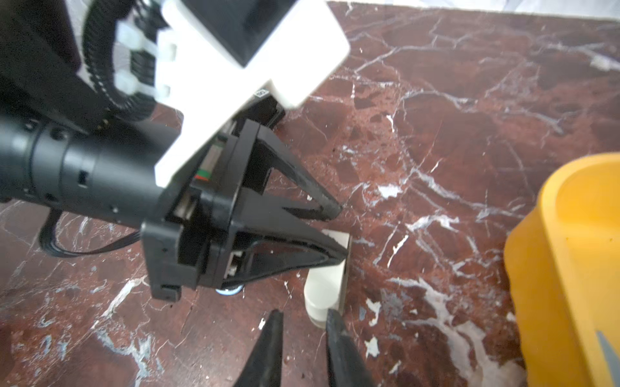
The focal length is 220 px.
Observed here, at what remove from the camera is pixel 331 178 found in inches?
9.17

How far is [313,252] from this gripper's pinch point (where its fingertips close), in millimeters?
48

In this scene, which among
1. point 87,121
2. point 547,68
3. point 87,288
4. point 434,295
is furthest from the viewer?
point 547,68

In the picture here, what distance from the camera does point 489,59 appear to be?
287 mm

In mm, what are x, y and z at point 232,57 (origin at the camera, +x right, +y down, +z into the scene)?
(-21, -39, 67)

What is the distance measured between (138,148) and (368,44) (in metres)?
0.38

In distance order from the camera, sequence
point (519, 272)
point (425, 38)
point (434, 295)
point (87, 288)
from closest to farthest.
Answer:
1. point (519, 272)
2. point (434, 295)
3. point (87, 288)
4. point (425, 38)

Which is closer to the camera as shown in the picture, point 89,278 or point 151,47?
point 151,47

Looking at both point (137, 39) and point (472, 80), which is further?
point (472, 80)

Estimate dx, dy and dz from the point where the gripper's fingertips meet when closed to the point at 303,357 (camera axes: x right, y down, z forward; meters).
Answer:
(0.002, 0.058, 0.061)

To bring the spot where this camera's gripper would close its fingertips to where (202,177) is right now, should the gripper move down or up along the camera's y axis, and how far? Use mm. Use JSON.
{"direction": "up", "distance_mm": 58}

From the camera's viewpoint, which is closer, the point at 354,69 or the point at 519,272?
the point at 519,272

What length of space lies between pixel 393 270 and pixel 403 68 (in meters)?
0.27

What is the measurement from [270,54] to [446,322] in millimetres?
185

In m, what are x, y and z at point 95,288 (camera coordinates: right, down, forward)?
(-0.204, 0.086, 0.216)

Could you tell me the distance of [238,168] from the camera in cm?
11.0

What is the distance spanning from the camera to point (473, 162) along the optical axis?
0.21 meters

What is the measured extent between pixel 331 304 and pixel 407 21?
0.45 metres

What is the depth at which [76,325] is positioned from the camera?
199 mm

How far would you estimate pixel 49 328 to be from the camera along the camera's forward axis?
0.20 meters

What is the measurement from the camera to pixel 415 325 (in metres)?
0.15

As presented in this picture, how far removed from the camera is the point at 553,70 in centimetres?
25.6

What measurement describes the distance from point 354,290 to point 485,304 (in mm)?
89

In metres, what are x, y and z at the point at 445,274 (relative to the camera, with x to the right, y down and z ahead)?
(0.109, 0.057, 0.166)

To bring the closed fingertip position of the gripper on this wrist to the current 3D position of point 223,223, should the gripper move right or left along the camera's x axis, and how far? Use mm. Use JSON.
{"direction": "left", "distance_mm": 35}

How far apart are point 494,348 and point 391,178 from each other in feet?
0.45

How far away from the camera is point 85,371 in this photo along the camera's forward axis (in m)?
0.18
